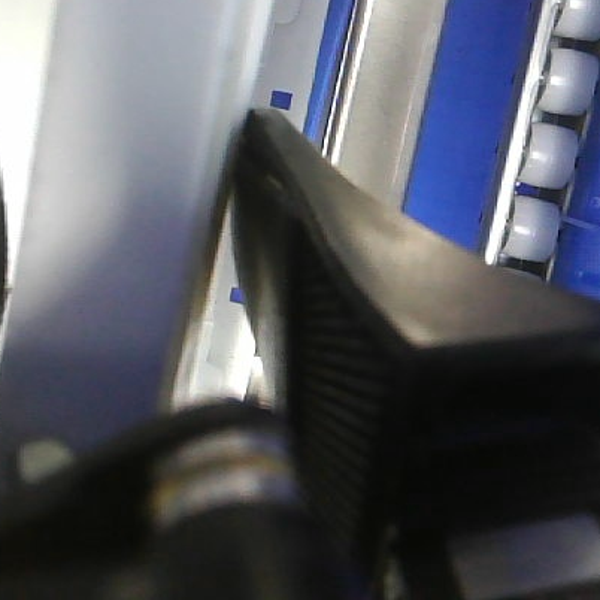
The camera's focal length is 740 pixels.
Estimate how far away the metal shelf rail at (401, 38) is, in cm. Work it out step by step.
True span: about 2.9 cm
Opposite edges: (359, 29), (436, 46)
Span in pixels = sqrt((436 - 359)^2 + (46 - 29)^2) = 79 px
Depth = focal length * true span / span in pixels = 740 * 2.9 / 79 = 27.2 cm
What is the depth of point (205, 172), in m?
0.10
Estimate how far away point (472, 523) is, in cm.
6.1
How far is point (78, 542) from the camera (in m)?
0.06
